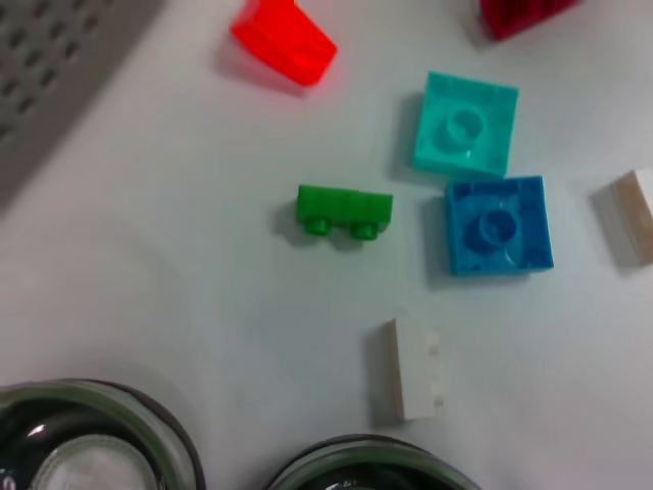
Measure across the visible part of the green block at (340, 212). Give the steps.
Actual span: about 3.2 cm
Edge pixels: (296, 208), (391, 218)
Apparent span = sqrt((391 - 296)^2 + (218 - 208)^2) = 96 px
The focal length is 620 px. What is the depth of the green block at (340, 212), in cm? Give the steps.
Distance from the camera = focal length * actual span / apparent span = 620 * 3.2 / 96 = 20.7 cm
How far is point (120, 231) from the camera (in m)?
0.215
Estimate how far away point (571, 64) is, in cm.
23.4
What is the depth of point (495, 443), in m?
0.205
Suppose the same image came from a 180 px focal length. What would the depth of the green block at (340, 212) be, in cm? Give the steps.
Distance from the camera = focal length * actual span / apparent span = 180 * 3.2 / 96 = 6.0 cm
